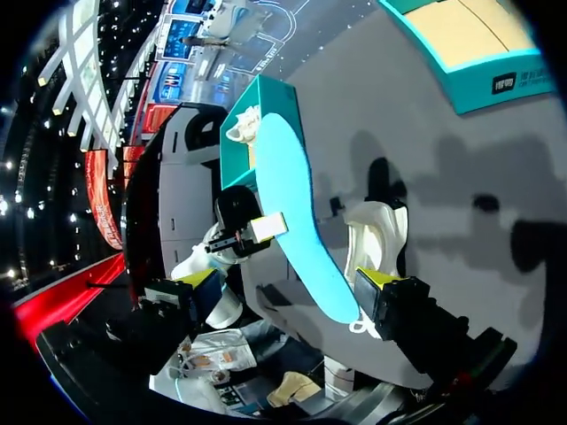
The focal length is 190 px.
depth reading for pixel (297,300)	586mm
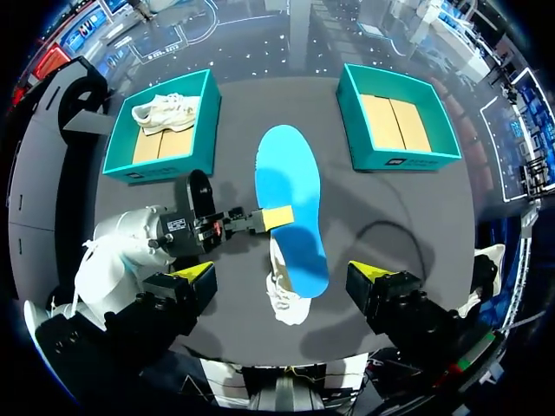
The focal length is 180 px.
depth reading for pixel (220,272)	459mm
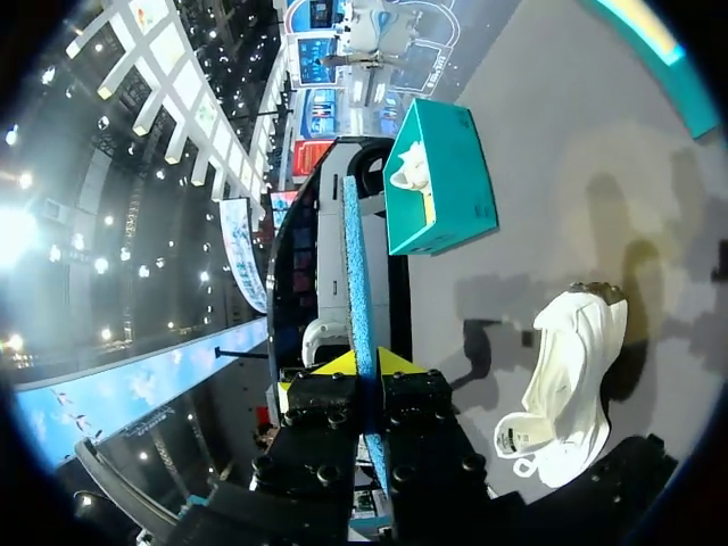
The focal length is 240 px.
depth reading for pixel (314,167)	2794mm
